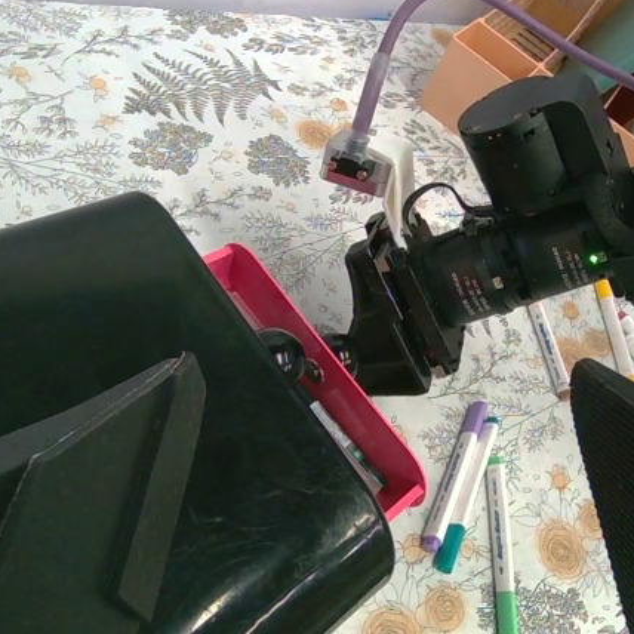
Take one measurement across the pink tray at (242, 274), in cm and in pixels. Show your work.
Actual size ≈ 17.3 cm
Edges: (228, 245), (414, 505)
Size in pixels = sqrt((414 - 228)^2 + (505 - 245)^2) = 320 px
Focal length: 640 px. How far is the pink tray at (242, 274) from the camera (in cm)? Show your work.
Distance from the camera = focal length * actual size / size in pixels = 640 * 17.3 / 320 = 34.6 cm
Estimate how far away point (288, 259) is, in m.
0.508
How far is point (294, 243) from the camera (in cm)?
52.0
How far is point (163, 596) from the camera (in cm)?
18.8
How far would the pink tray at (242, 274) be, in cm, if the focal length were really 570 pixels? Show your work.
Distance from the camera = focal length * actual size / size in pixels = 570 * 17.3 / 320 = 30.8 cm
